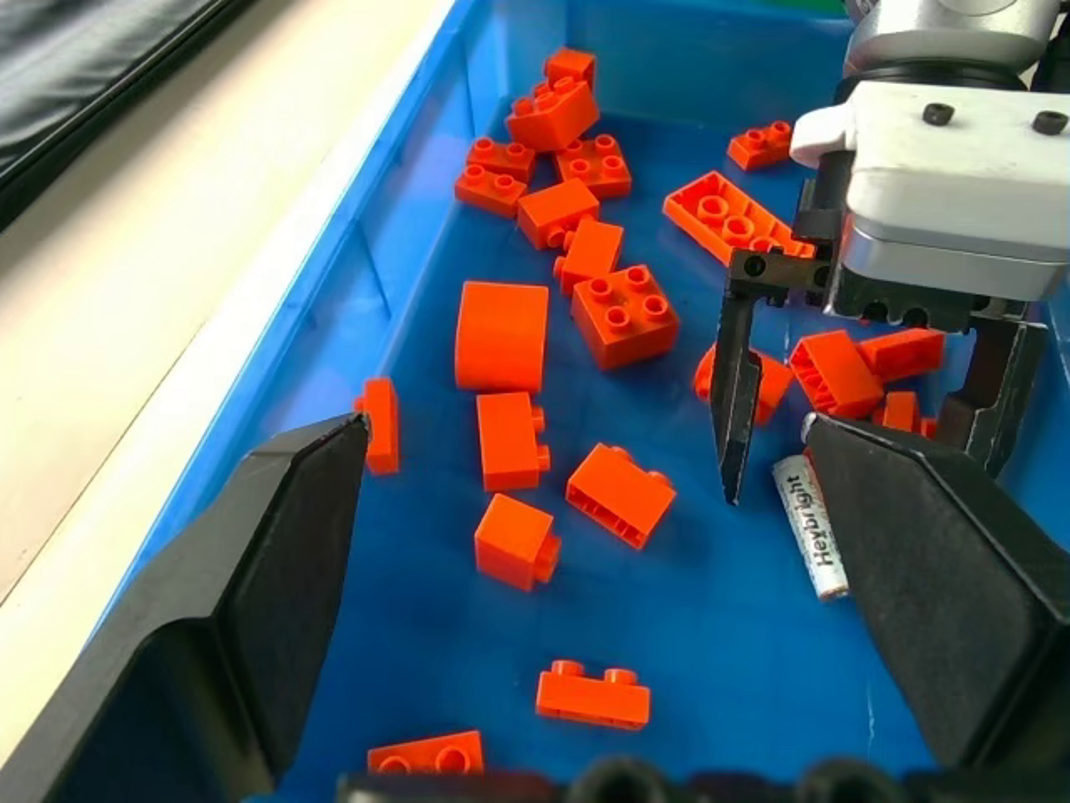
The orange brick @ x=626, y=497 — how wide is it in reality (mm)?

27 millimetres

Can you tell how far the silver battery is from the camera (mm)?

201 millimetres

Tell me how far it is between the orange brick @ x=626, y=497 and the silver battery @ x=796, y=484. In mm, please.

54 millimetres

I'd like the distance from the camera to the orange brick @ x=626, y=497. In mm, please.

192 millimetres

